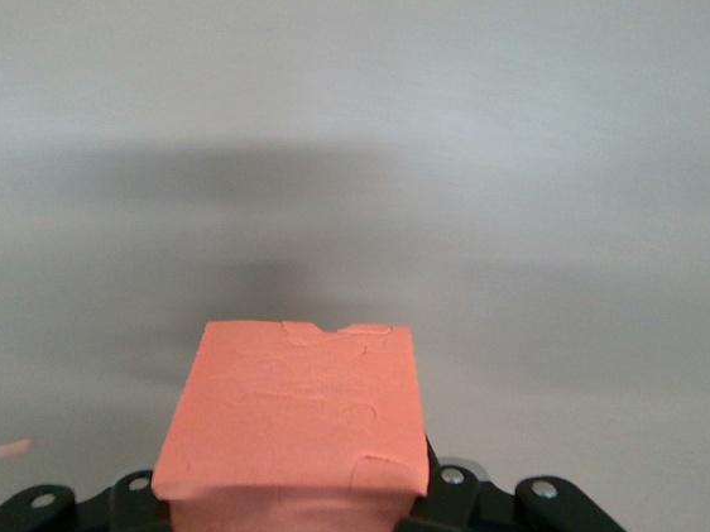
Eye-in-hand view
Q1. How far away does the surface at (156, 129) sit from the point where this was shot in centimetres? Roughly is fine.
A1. 28 cm

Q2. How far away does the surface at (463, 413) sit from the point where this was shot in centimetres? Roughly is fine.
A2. 31 cm

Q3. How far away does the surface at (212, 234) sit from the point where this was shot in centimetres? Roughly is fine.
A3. 29 cm

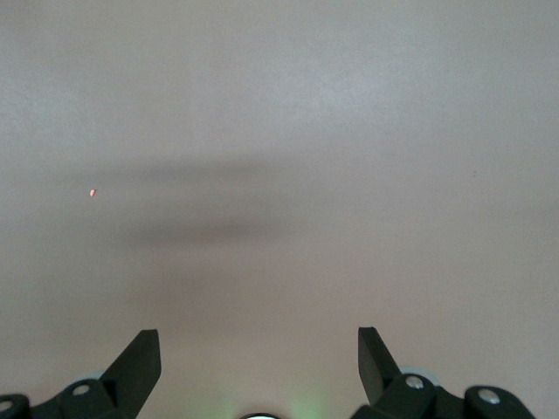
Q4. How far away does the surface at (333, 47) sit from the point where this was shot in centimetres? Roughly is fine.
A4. 52 cm

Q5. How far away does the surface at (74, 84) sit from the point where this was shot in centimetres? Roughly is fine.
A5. 54 cm

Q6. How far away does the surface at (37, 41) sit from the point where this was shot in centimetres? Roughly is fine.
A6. 52 cm

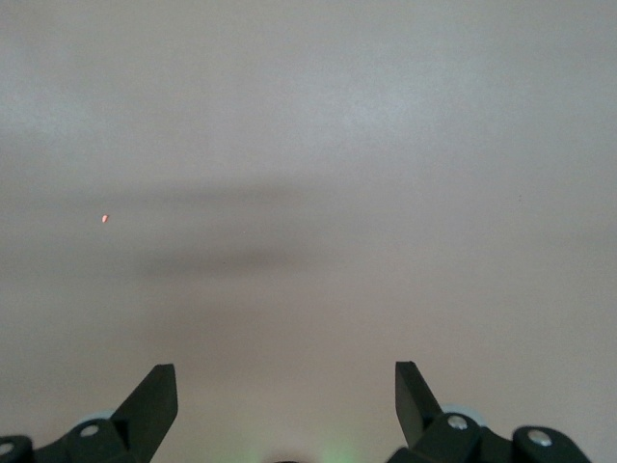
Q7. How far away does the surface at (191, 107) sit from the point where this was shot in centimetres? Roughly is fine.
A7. 55 cm

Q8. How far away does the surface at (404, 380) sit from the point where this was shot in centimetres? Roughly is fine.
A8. 14 cm

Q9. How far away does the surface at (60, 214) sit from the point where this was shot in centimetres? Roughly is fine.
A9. 59 cm

